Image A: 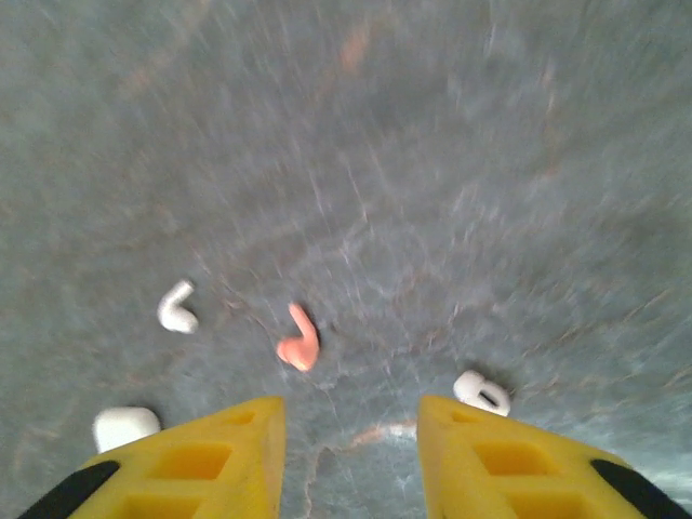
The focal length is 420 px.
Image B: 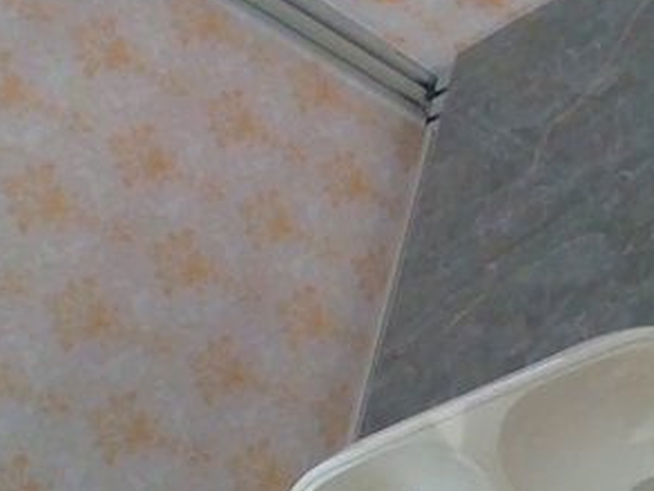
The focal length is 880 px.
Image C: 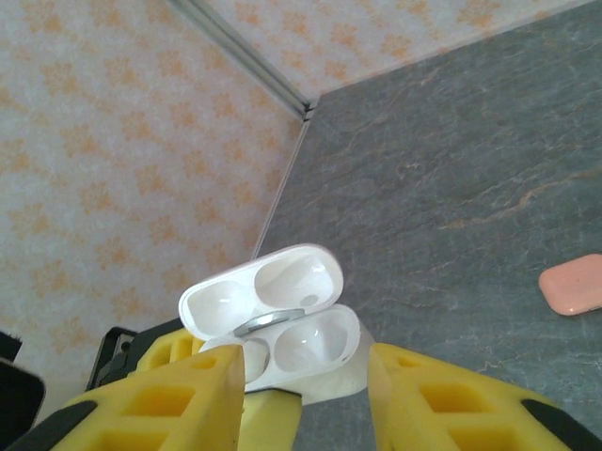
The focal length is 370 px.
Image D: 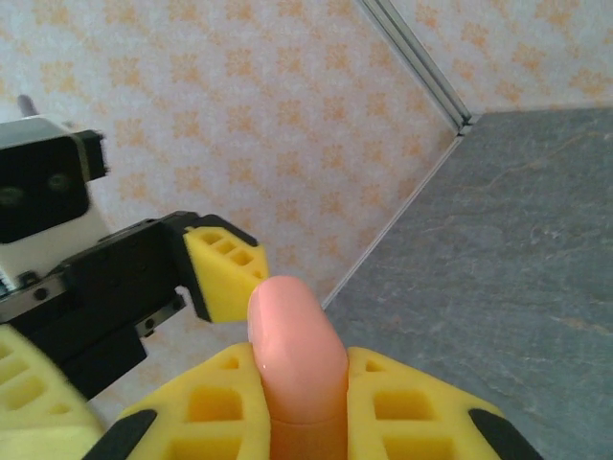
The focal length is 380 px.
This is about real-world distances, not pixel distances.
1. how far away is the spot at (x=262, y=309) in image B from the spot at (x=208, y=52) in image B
Close to 23.3 cm.
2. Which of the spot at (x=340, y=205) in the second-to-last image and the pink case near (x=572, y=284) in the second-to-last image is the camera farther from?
The spot at (x=340, y=205) in the second-to-last image is more distant.
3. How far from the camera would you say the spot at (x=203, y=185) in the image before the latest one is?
Roughly 73.3 cm from the viewpoint.
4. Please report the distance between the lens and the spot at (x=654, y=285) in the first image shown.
It's about 13.8 cm away.
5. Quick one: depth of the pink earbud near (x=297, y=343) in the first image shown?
Estimated at 21.0 cm.
